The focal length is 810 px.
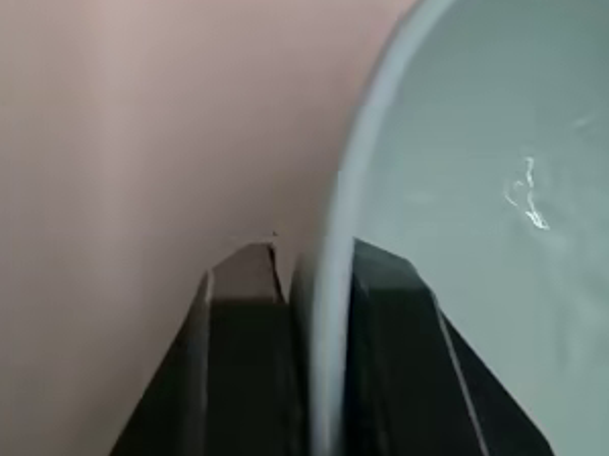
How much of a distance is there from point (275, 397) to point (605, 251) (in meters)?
0.097

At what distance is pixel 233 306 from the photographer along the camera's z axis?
0.071 meters

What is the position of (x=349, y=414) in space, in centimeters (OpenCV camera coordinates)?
(0.4, 1.6, 6.8)

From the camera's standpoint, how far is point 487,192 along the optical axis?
13.1 centimetres

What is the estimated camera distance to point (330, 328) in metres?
0.070

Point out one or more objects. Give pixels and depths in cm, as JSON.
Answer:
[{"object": "bowl", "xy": [599, 308], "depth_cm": 14.0}]

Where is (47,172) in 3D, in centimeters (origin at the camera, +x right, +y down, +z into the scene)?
(-5.2, -1.1, 16.0)

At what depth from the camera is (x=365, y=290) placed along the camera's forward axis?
0.238 ft

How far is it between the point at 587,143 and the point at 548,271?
23 millimetres

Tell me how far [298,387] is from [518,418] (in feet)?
0.060

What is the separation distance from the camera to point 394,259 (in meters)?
0.078

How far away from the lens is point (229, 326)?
0.068 metres

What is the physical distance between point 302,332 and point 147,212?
0.305 ft

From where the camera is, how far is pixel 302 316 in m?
0.074

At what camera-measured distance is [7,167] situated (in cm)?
15.9
